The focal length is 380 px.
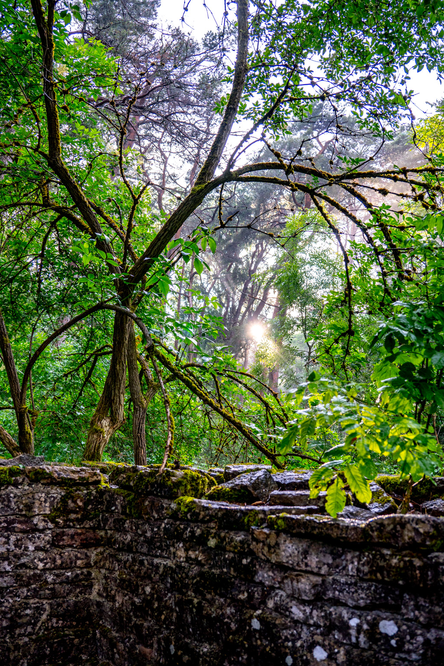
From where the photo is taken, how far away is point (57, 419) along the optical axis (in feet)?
16.2

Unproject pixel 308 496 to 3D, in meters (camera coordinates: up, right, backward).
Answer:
(-0.81, 0.43, -1.89)

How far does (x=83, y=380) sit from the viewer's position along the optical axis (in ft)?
17.4

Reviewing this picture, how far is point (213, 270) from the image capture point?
22641 mm

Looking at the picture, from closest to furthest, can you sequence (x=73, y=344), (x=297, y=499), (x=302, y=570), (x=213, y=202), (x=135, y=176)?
(x=302, y=570) < (x=297, y=499) < (x=73, y=344) < (x=135, y=176) < (x=213, y=202)

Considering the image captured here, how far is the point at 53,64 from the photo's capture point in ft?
11.0

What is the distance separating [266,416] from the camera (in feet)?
11.9

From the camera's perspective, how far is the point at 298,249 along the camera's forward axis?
12.5 meters

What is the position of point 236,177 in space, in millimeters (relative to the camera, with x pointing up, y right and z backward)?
(1365, 128, -3350)

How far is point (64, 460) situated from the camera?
6496 millimetres

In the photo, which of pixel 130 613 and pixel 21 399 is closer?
pixel 130 613

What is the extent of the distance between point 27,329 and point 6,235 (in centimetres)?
139

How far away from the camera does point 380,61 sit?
11.7ft

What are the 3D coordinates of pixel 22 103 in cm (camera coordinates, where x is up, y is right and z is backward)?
(236, -205, -391)

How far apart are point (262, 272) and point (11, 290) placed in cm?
1233

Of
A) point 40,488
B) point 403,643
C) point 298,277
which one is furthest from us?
point 298,277

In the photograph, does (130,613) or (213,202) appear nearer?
(130,613)

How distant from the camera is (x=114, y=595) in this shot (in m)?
2.22

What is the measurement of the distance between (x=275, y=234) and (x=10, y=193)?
294cm

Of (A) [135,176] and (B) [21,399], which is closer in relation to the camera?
(B) [21,399]

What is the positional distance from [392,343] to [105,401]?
298 cm

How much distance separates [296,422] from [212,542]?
823 millimetres

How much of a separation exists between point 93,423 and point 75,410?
1.43 metres
